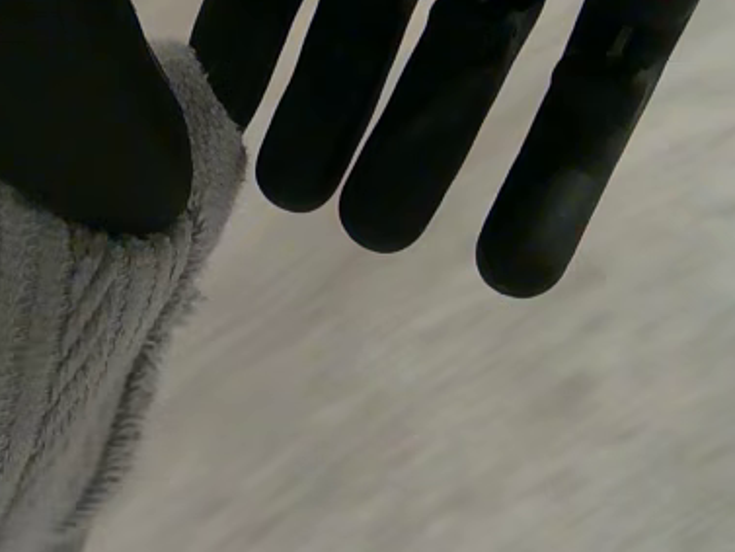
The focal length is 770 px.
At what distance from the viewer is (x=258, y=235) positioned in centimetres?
62.2

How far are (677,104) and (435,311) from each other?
0.243 m

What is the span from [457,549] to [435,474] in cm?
5.1

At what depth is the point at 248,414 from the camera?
0.579 meters

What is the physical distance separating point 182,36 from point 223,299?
259 mm

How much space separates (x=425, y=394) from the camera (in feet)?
1.858

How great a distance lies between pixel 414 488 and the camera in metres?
0.547

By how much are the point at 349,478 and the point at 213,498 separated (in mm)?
103

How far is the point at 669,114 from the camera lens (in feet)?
1.987

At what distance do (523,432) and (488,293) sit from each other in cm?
10.3

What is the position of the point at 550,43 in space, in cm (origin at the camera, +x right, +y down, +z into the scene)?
(14.6, -18.8, 63.7)

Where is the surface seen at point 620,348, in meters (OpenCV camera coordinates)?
(0.176, 0.050, 0.558)

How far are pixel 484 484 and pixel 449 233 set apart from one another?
7.38 inches

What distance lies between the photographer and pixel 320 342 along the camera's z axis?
1.930 feet

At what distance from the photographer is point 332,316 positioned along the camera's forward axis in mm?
593

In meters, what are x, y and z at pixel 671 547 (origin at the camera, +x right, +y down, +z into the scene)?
(0.195, 0.175, 0.517)

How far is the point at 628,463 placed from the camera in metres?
0.535

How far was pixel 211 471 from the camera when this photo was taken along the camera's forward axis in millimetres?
569
